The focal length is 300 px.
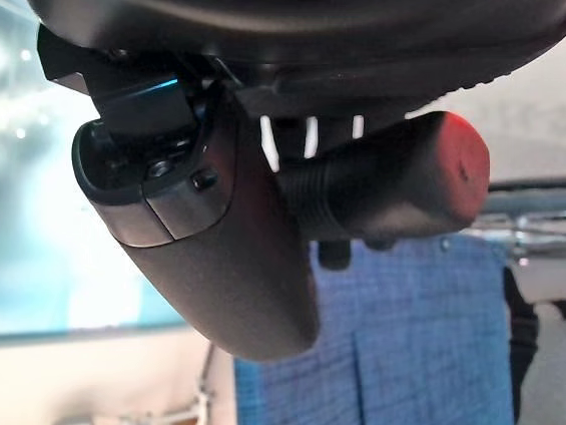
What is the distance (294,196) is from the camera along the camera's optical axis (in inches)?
3.97

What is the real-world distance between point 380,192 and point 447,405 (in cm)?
28.3

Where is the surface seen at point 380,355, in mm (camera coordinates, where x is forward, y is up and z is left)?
(225, -109, -74)

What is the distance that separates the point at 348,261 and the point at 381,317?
11.0 cm

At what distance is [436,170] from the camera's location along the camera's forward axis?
7.6 centimetres

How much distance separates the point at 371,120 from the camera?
0.112 meters

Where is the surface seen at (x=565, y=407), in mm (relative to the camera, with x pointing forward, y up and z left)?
(547, -381, -552)

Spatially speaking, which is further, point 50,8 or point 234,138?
point 234,138

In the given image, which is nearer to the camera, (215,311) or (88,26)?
(88,26)

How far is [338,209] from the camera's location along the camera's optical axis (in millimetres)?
91

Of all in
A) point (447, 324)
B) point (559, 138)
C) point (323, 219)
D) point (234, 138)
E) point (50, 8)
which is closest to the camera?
point (50, 8)

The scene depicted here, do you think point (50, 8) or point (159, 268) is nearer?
point (50, 8)

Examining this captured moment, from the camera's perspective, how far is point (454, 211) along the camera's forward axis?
0.254 ft

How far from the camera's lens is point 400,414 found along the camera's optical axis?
0.225 m

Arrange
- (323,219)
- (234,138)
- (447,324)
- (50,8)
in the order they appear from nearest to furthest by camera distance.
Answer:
(50,8) < (234,138) < (323,219) < (447,324)

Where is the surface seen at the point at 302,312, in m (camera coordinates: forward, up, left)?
(0.090, -0.030, -0.006)

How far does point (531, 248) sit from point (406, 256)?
0.285 m

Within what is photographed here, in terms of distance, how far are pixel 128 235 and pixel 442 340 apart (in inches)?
12.27

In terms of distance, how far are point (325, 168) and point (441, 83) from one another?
0.042 metres

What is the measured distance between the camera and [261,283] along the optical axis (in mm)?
76

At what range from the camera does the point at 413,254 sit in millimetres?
285

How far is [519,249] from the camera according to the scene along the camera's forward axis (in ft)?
1.372

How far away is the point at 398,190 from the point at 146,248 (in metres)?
0.062
